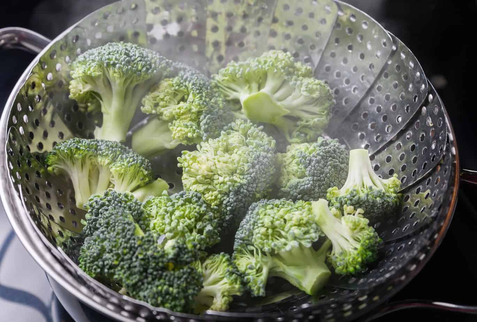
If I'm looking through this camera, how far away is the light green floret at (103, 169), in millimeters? 346 mm
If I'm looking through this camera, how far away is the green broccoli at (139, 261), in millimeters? 297 mm
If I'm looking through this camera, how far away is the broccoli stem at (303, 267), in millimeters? 315 mm
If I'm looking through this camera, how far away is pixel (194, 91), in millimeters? 360 mm
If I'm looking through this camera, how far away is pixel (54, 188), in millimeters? 353 mm
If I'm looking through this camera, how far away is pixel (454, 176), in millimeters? 312 mm
